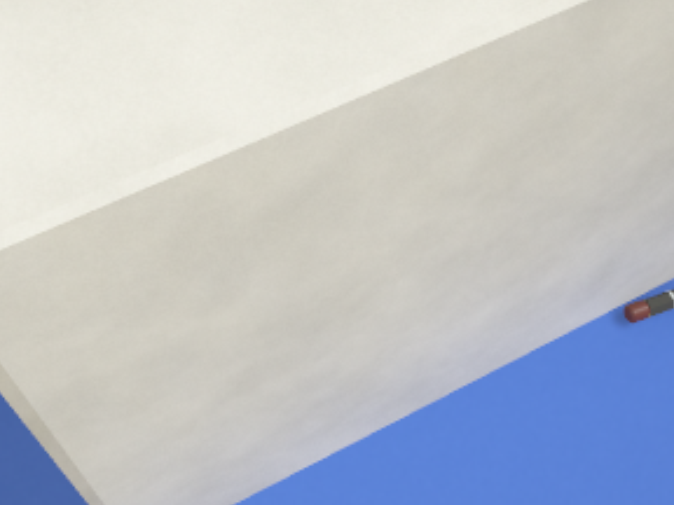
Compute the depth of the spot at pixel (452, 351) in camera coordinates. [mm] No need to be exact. 397 mm
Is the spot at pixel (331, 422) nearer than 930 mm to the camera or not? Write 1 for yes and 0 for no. 1
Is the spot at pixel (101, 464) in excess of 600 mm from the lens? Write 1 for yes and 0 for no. 0
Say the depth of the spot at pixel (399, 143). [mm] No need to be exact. 235 mm
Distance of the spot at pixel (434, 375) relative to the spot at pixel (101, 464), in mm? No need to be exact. 154 mm
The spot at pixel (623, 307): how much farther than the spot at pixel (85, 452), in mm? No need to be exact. 177 mm
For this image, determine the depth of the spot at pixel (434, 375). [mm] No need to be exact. 411 mm
